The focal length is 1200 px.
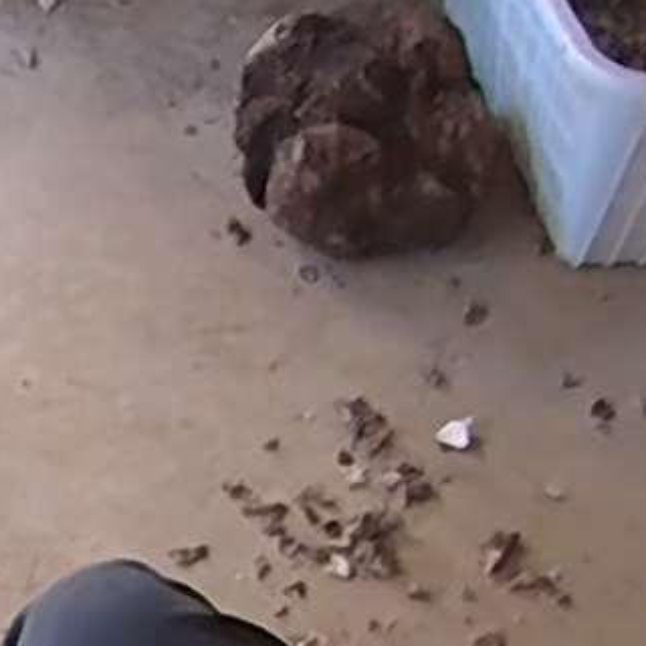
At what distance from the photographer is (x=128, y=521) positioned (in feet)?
3.434

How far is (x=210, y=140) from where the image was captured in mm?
1381

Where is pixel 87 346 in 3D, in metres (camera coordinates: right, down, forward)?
(-0.229, 0.022, 1.166)

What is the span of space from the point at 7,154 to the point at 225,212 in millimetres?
262

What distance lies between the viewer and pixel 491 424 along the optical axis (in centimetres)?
114.3

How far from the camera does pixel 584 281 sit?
1.284 metres

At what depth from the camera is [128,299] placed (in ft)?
3.973

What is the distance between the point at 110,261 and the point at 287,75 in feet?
0.887

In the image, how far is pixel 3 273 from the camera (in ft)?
3.975

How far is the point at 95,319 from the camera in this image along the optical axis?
1.185m

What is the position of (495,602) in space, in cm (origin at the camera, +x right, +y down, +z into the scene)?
(14.0, 22.7, 102.6)

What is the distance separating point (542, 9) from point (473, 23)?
0.265 m

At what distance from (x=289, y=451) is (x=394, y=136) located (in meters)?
0.339

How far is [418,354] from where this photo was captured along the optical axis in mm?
1197

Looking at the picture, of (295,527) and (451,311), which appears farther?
(451,311)

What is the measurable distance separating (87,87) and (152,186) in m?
0.181

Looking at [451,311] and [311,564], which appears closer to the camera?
[311,564]

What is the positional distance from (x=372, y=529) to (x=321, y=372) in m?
0.179

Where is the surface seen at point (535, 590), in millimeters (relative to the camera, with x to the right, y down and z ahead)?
(175, 220, 1039)

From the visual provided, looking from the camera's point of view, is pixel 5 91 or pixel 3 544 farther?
pixel 5 91

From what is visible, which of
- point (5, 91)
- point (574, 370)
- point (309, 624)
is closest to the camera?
point (309, 624)

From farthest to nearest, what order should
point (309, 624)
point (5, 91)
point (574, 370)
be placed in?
point (5, 91)
point (574, 370)
point (309, 624)

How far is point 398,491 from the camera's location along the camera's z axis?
1088 mm
